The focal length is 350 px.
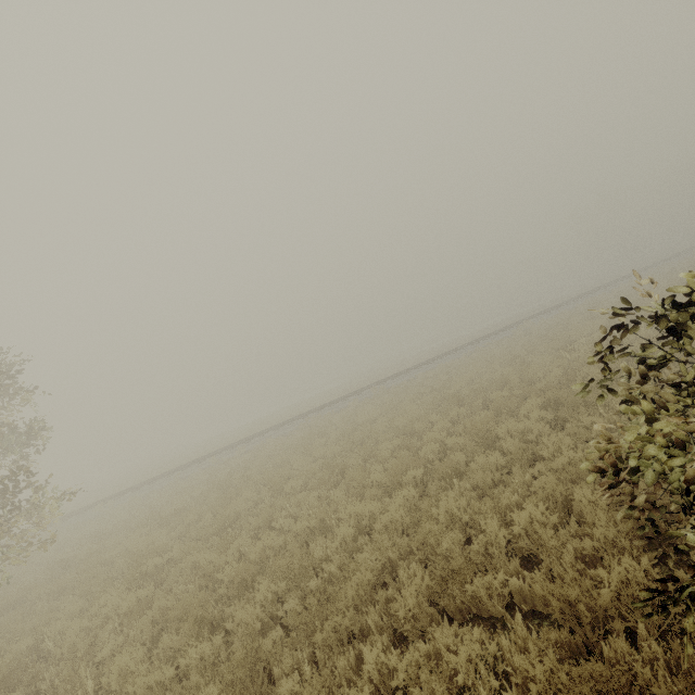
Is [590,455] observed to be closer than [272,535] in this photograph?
Yes

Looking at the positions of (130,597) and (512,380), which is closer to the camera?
(130,597)

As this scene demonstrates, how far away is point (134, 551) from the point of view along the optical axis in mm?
10273

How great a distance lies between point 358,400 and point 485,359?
30.0 ft

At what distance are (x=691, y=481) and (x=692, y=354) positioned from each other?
4.14 feet

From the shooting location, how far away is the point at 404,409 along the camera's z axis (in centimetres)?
1430

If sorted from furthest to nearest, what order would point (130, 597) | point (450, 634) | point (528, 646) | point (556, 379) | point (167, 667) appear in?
point (556, 379)
point (130, 597)
point (167, 667)
point (450, 634)
point (528, 646)

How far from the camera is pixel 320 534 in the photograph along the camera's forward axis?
7.16 m

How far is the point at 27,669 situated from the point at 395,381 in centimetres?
2244

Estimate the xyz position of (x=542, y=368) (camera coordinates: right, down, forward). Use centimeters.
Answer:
(737, 80, 1314)

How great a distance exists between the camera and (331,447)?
12.7 m

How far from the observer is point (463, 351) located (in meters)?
27.8

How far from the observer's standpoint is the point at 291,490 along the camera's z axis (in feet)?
34.2

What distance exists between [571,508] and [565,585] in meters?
2.35

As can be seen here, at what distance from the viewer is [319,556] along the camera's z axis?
626 centimetres

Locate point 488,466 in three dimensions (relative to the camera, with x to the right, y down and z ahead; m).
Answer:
(2.69, 2.28, 6.65)

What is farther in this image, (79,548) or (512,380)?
(79,548)

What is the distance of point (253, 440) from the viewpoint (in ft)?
80.0

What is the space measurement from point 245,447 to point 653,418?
23.8 m

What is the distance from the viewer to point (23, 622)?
8.50 m

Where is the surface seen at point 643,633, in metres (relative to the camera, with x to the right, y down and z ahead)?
(2.46, 2.38, 2.89)

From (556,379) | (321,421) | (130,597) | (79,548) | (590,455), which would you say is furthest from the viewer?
(321,421)
